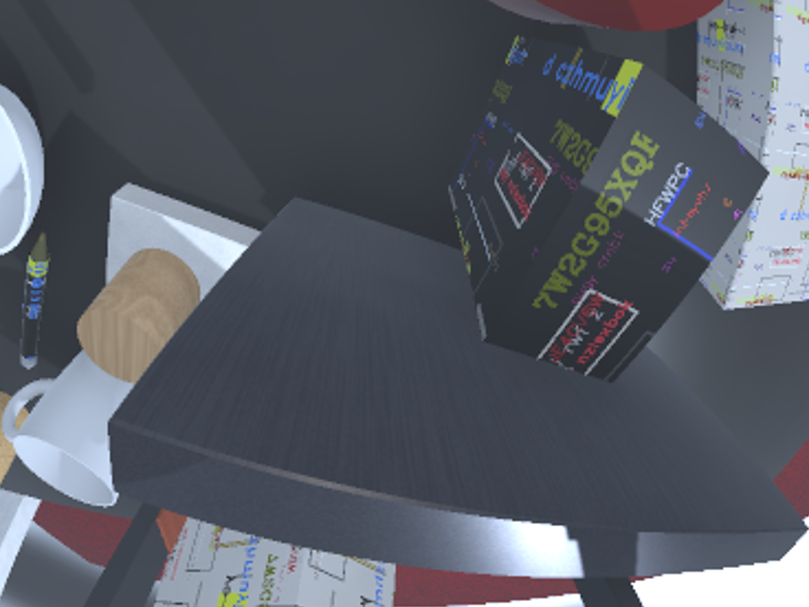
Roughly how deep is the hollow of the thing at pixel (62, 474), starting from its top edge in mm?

79

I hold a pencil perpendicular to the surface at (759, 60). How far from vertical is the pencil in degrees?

90

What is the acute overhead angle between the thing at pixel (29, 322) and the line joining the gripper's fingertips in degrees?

53

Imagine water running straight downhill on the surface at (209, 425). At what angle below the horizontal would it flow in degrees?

75

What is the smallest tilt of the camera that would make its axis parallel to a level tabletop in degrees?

53

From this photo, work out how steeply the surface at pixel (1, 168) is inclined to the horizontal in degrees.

1

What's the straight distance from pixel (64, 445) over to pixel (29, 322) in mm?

95

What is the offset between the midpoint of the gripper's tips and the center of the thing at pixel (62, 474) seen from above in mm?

206

